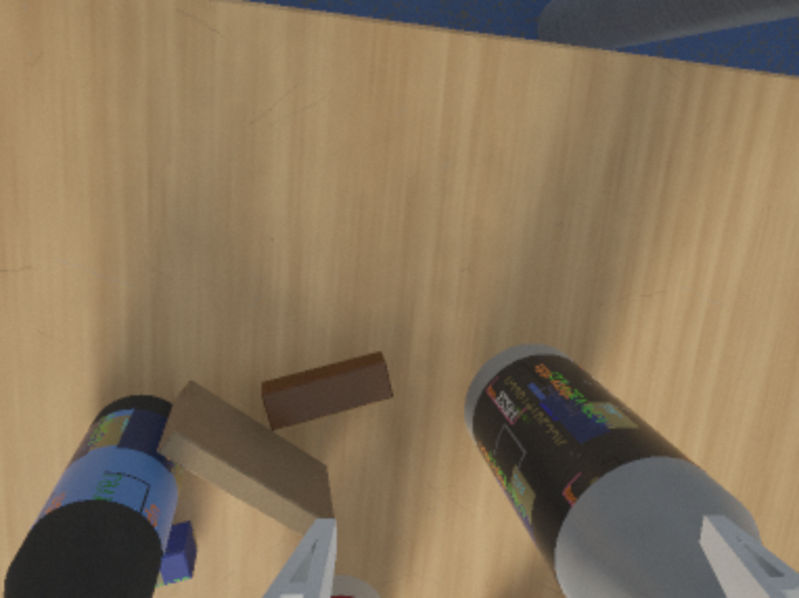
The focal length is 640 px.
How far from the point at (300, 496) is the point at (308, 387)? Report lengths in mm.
47
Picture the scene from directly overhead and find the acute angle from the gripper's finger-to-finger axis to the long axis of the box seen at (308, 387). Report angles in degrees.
11
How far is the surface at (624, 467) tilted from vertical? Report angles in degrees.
0
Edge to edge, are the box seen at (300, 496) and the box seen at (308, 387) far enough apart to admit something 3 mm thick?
Yes
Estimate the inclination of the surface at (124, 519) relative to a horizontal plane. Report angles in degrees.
90
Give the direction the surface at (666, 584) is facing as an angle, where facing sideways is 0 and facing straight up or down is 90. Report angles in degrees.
28
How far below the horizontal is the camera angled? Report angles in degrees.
70
